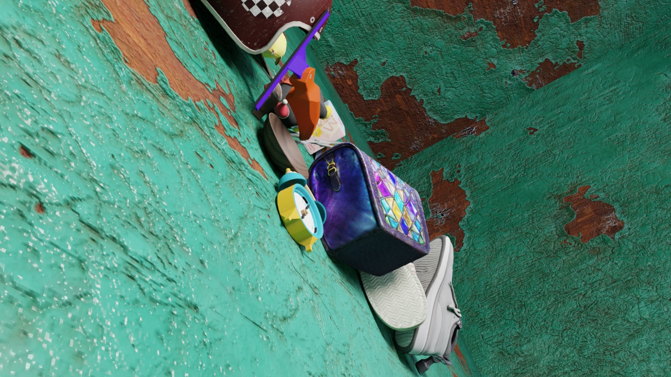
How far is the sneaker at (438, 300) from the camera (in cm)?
97.3
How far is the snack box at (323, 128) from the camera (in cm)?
110.6
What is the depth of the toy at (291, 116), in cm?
90.9
